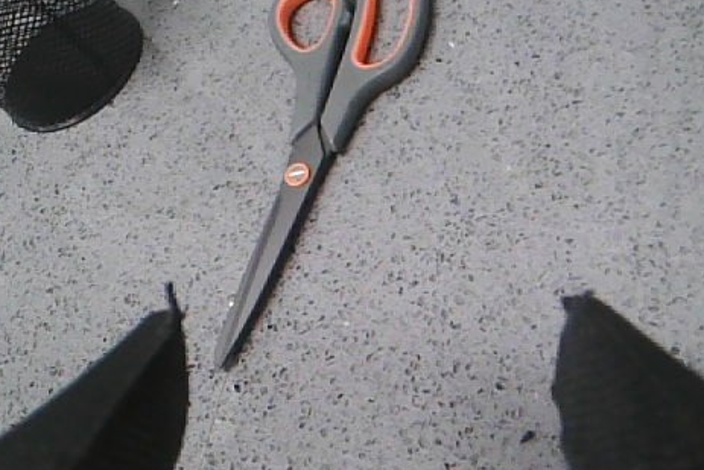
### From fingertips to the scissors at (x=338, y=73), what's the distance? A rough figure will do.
22 centimeters

